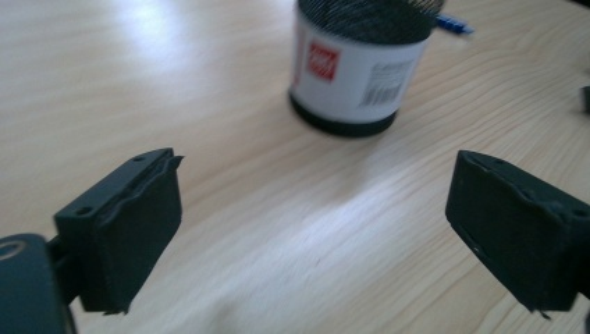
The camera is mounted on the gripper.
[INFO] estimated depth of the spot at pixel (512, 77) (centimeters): 27
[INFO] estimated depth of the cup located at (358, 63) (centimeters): 17
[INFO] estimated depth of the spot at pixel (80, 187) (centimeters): 17
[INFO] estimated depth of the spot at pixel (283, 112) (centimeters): 22
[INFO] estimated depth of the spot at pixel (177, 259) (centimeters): 15
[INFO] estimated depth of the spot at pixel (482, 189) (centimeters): 8
